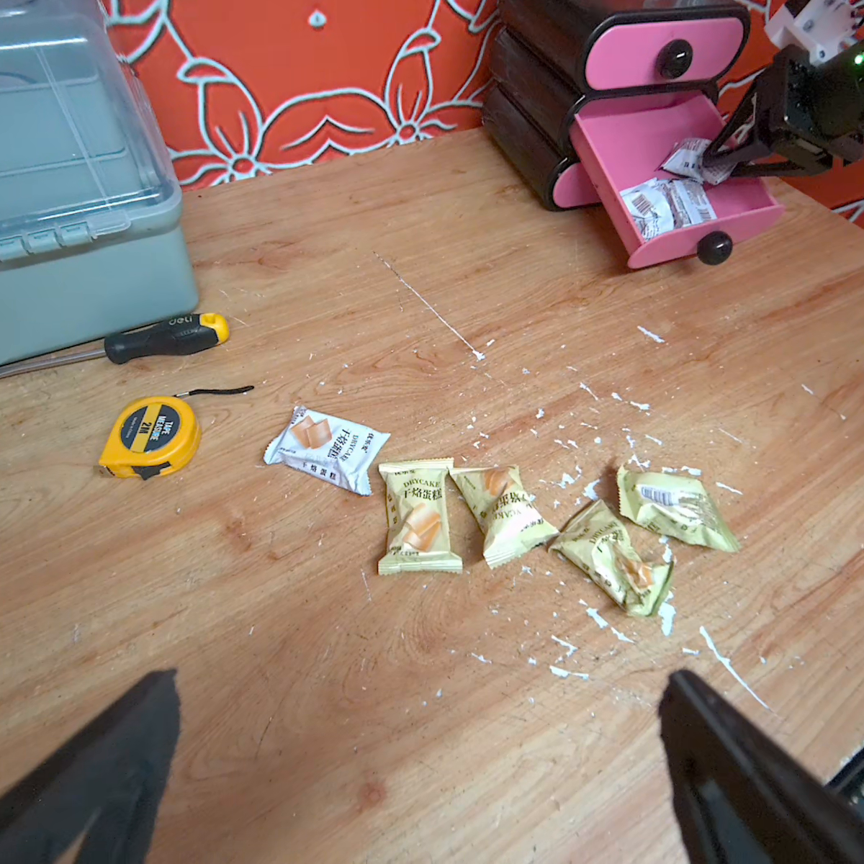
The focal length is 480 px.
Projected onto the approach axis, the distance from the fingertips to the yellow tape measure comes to 0.241 m.
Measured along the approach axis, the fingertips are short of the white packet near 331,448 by 0.243 m.
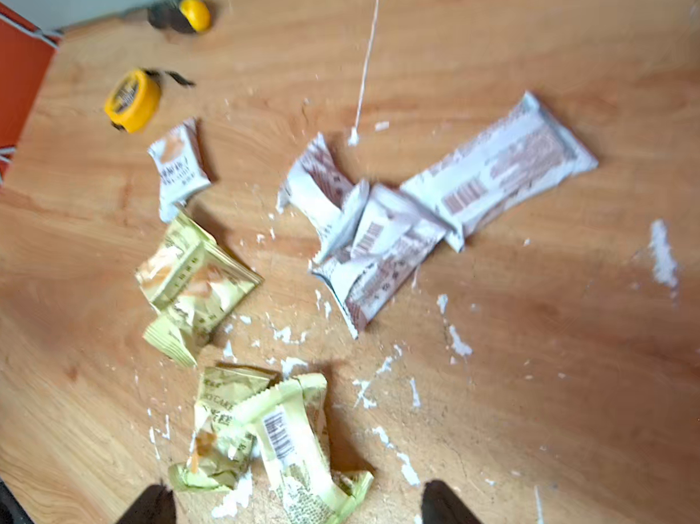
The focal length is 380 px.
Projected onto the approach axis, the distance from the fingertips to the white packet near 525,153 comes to 0.137 m.
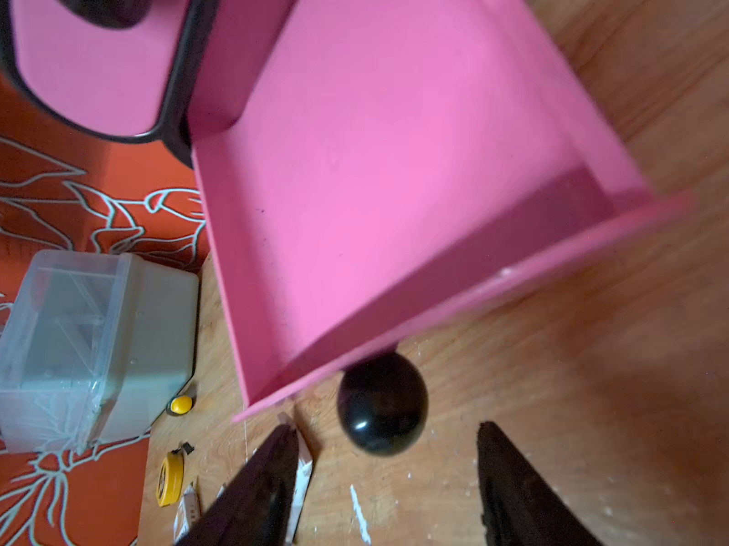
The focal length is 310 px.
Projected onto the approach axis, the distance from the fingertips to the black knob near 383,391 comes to 0.009 m.
